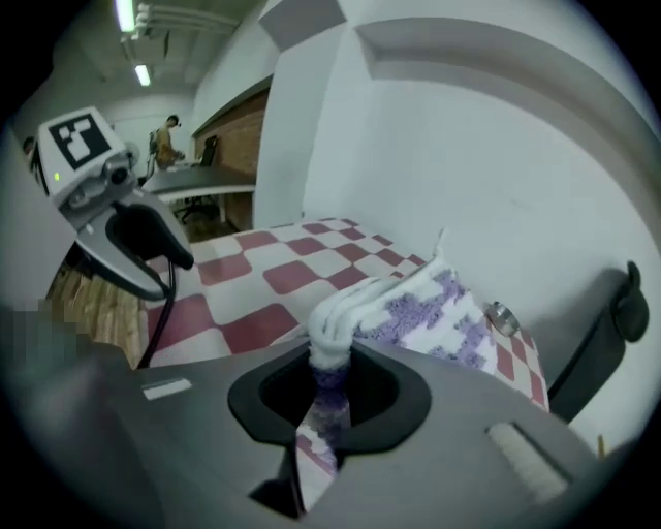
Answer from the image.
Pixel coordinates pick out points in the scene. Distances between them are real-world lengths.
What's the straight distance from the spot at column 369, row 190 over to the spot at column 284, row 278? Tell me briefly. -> Somewhere around 466 mm.
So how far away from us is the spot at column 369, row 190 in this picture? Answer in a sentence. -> Its depth is about 540 mm.
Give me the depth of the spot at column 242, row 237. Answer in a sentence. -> I'd estimate 313 mm.
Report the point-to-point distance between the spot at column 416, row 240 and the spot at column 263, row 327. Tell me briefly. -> About 500 mm apart.
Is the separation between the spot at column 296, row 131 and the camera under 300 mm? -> no
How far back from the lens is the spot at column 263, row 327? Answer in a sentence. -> It's roughly 168 mm from the lens.
